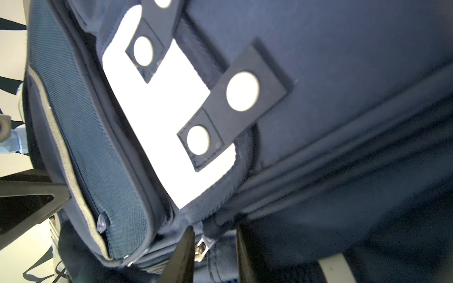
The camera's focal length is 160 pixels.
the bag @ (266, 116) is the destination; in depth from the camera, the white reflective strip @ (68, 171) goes closer
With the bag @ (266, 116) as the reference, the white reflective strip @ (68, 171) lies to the left in the picture.
